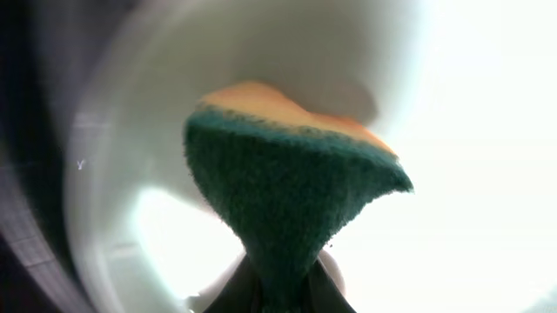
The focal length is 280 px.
For this image, is the sponge seen at column 287, row 200 less than 100 millimeters away from the camera?
1) No
2) Yes
Answer:
2
Depth of pixel column 44, row 230 from the viewer?
1) 166 millimeters
2) 104 millimeters
Answer:
2
Which is more close to camera, pixel column 437, row 248 or pixel column 199, row 96?
1) pixel column 199, row 96
2) pixel column 437, row 248
Answer:
1
I'd like the distance from the camera to pixel column 115, row 122.
1) 426 millimeters
2) 197 millimeters
3) 91 millimeters
Answer:
3
Tell me the distance from the camera to pixel column 144, row 133.
1) 93 millimeters
2) 167 millimeters
Answer:
1
i need the depth for pixel column 97, row 220
1) 103 millimeters
2) 57 millimeters
3) 32 millimeters
4) 18 millimeters
Answer:
1
